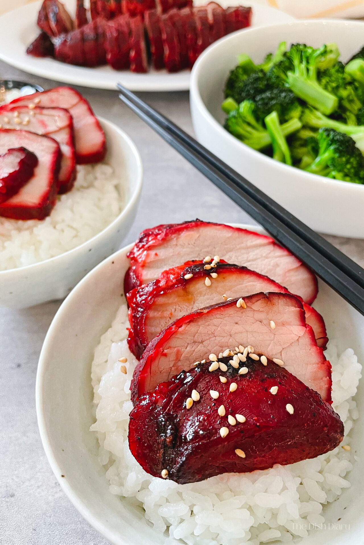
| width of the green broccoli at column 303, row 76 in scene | 1.7 inches |
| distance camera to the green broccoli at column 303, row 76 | 13.8 inches |
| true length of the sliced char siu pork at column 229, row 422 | 2.7 inches |
